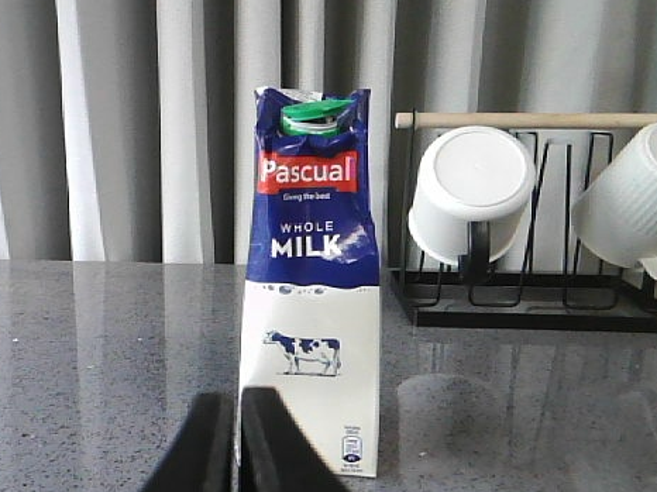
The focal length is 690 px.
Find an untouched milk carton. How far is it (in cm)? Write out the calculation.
Location: (310, 334)
Edge pixels: (245, 280), (378, 282)
Size in the image = sqrt((378 - 245)**2 + (282 - 280)**2) = 133 px
Real size ~ 6.6 cm
Distance = focal length * real size / size in the image = 690 * 6.6 / 133 = 34.2 cm
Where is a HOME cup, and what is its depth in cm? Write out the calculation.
Location: (636, 216)
Edge pixels: (635, 134), (635, 265)
Size in the image = 265 - 134 = 131 px
Real size ~ 11.1 cm
Distance = focal length * real size / size in the image = 690 * 11.1 / 131 = 58.5 cm
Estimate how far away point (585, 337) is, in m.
0.576
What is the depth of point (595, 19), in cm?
68.7
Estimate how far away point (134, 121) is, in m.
0.796
